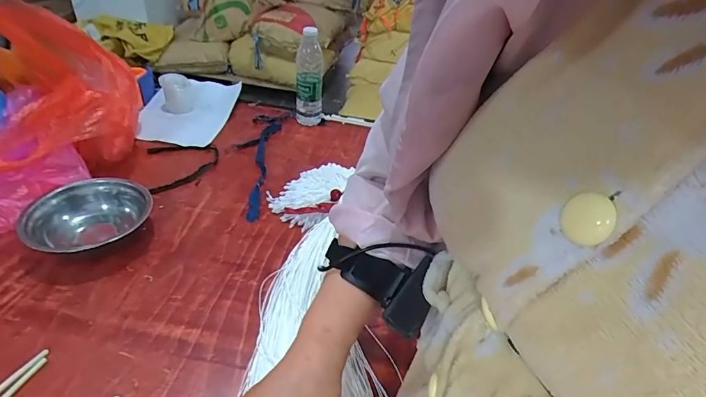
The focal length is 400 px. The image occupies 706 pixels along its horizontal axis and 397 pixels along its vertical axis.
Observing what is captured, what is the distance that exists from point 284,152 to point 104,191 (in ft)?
1.109

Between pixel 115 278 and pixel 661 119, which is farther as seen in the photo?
pixel 115 278

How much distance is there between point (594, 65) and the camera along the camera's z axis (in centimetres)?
16.6

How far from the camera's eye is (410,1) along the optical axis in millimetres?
2416

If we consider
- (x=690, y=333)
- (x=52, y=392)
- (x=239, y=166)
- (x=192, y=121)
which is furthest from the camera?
(x=192, y=121)

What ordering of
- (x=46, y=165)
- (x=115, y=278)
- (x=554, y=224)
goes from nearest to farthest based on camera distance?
1. (x=554, y=224)
2. (x=115, y=278)
3. (x=46, y=165)

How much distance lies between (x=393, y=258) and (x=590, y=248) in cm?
20.0

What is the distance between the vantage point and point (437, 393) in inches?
12.28

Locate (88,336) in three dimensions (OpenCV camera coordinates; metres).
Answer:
(-0.319, 0.166, 0.480)

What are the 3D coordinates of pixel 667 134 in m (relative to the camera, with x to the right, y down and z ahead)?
(0.112, -0.023, 0.142)

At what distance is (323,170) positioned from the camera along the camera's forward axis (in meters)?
0.732

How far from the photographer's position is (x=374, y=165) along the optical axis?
0.358 m

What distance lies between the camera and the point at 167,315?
0.511 meters

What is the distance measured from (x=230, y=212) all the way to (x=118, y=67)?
1.074 ft

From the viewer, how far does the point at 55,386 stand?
16.89 inches

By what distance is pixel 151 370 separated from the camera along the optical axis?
0.451 metres

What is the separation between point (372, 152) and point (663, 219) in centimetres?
24.7

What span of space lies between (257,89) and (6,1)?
7.018ft

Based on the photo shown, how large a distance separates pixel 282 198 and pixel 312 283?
21.9 centimetres

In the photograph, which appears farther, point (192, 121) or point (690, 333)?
point (192, 121)

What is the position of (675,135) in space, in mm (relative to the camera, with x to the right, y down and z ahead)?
(113, -22, 140)

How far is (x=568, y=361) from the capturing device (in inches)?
6.77
